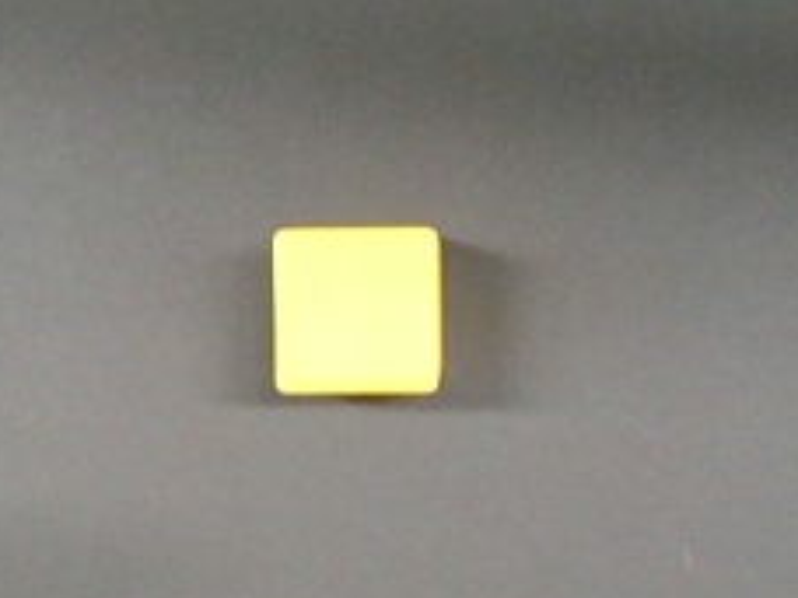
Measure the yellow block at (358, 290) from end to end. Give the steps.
Actual size ~ 5.1 cm
Edges: (358, 229), (358, 396)
Apparent size = 396 - 229 = 167 px
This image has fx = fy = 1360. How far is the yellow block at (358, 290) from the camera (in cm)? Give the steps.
Depth = focal length * actual size / apparent size = 1360 * 5.1 / 167 = 41.5 cm
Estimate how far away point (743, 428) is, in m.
0.462
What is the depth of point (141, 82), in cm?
45.5
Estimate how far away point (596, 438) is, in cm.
46.5
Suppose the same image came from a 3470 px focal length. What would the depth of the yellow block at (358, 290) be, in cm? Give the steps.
Depth = focal length * actual size / apparent size = 3470 * 5.1 / 167 = 106.0 cm
